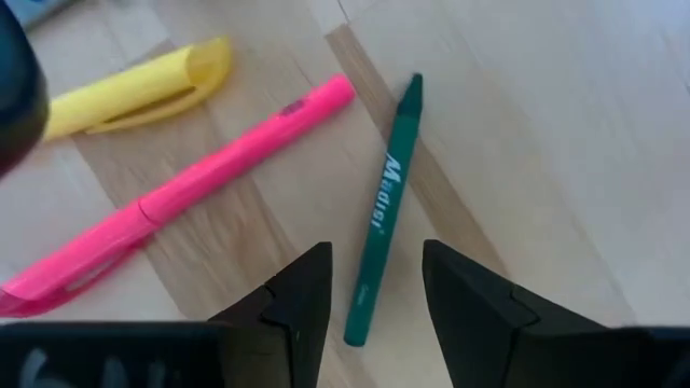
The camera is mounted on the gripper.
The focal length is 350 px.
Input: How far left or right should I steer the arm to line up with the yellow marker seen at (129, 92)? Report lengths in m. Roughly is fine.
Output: Just about 0.08 m left.
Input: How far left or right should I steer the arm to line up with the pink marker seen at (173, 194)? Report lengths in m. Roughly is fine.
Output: Just about 0.07 m left.
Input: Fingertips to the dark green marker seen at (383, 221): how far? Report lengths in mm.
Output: The dark green marker seen at (383, 221) is 12 mm away.
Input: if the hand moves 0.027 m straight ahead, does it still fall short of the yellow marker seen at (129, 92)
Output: Nope.
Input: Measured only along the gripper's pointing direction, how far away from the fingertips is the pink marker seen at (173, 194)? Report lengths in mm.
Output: Looks like 7 mm.
